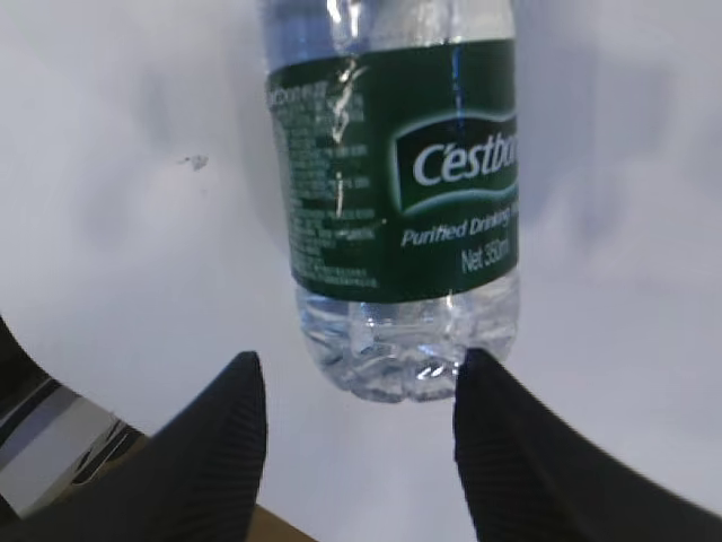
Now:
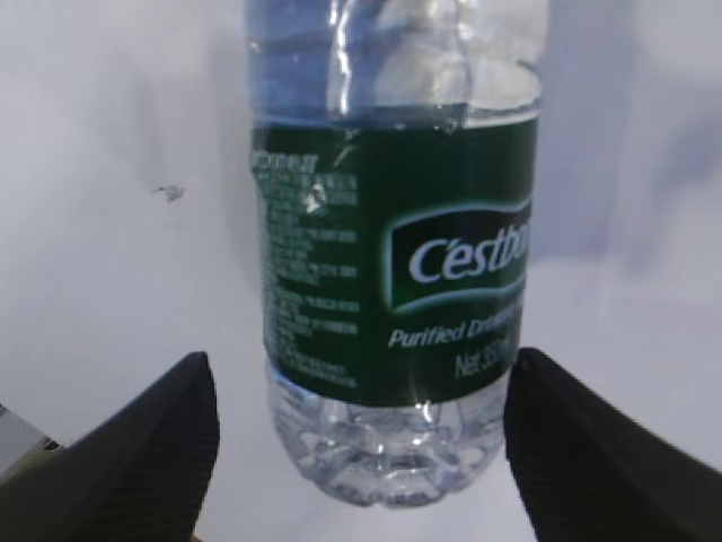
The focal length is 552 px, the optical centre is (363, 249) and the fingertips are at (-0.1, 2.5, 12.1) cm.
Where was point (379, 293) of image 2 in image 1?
[390, 199]
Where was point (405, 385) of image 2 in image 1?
[419, 280]
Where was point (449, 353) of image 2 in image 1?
[455, 250]
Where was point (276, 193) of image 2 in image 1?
[294, 123]
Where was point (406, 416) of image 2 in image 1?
[423, 310]
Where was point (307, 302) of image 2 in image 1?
[328, 216]
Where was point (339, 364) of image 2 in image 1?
[361, 267]
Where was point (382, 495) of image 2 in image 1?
[411, 392]
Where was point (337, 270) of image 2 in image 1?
[352, 183]
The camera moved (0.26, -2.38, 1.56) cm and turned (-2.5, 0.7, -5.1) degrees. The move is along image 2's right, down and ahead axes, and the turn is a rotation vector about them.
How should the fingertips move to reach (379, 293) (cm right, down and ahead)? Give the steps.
Same point in image 1: (390, 199)
Lens distortion: small
Without the rotation = (390, 199) rotated by (2.5, -0.7, 5.1) degrees = (389, 177)
Parallax in y = 177 - 293 = -116 px
Pixels from centre = 177 - 249 = -72 px
Depth = (focal length * move down - pixels from centre * move ahead) / parallax = (552 * (-2.38) - (-72) * 1.56) / (-116) = (-1313.76 - (-112.32)) / (-116) = -1201.44 / (-116) = 10.4 cm
Right of the camera = (x - centre x) * depth / focal length = (379 - 363) * 10.4 / 552 = 0.3 cm
Down from the camera = (y - centre y) * depth / focal length = (293 - 249) * 10.4 / 552 = 0.8 cm
From the fingertips = (right, down, depth) - fingertips = (0.3, 0.8, 10.4) - (-0.1, 2.5, 12.1) = (0.4, -1.7, -1.7) cm
Is that point where the fingertips would close? no
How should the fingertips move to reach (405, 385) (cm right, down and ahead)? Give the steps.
Same point in image 1: (419, 280)
Lens distortion: small
Without the rotation = (419, 280) rotated by (2.5, -0.7, 5.1) degrees = (410, 260)
Parallax in y = 260 - 385 = -125 px
Pixels from centre = 260 - 249 = 11 px
Depth = (focal length * move down - pixels from centre * move ahead) / parallax = (552 * (-2.38) - 11 * 1.56) / (-125) = (-1313.76 - 17.16) / (-125) = -1330.92 / (-125) = 10.6 cm
Right of the camera = (x - centre x) * depth / focal length = (405 - 363) * 10.6 / 552 = 0.8 cm
Down from the camera = (y - centre y) * depth / focal length = (385 - 249) * 10.6 / 552 = 2.6 cm
From the fingertips = (right, down, depth) - fingertips = (0.8, 2.6, 10.6) - (-0.1, 2.5, 12.1) = (0.9, 0.1, -1.5) cm
Is that point where the fingertips would close? yes
